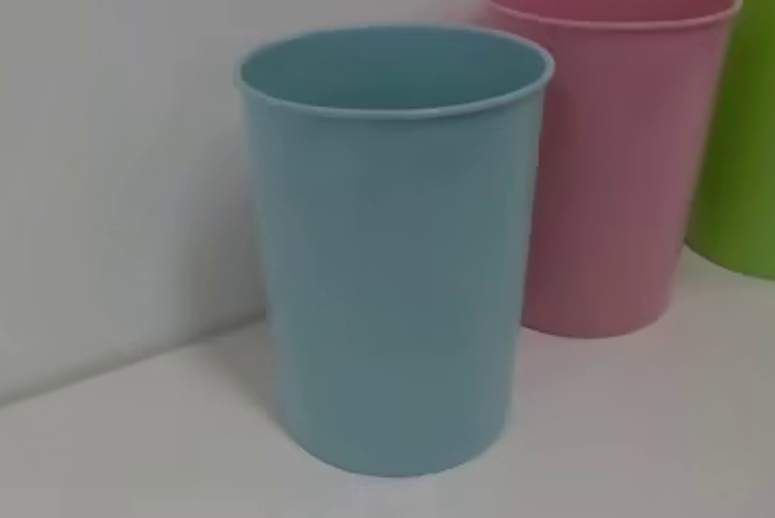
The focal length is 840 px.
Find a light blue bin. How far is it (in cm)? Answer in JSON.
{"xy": [392, 254], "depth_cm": 40.8}
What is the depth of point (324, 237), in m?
0.411
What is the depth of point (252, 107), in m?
0.403
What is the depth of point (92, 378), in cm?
58.7
